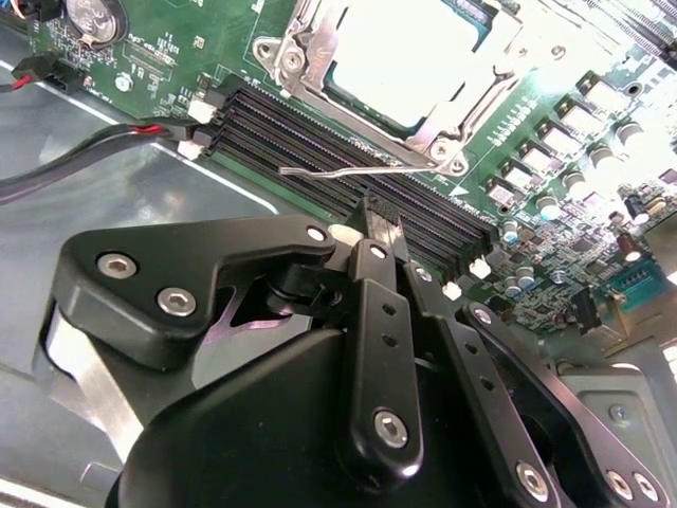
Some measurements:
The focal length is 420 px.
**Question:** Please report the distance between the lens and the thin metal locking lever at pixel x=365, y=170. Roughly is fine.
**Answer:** about 0.19 meters

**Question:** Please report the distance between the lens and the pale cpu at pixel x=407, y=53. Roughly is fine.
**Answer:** about 0.15 meters

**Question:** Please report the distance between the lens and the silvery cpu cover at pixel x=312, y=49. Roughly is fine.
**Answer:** about 0.16 meters

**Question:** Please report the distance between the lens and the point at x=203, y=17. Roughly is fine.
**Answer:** about 0.16 meters

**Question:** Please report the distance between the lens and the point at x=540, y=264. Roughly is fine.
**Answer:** about 0.21 meters

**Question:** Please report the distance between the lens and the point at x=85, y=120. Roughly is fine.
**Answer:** about 0.19 meters

